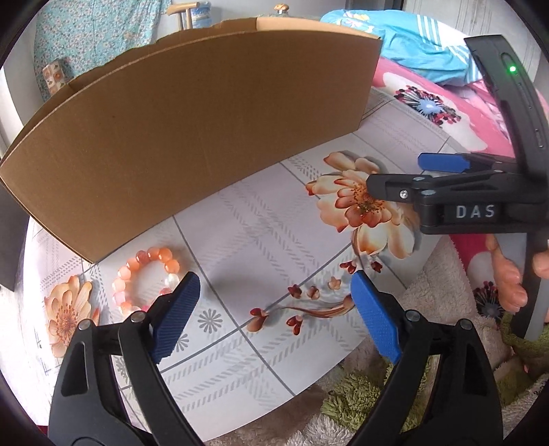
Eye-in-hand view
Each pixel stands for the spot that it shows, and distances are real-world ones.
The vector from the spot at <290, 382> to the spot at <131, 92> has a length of 167 millimetres.
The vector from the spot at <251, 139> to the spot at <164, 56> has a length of 84 millimetres.
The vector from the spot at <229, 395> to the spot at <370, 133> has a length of 269 millimetres.
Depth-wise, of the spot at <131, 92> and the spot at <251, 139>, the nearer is the spot at <131, 92>.
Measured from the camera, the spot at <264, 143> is 150 millimetres away.
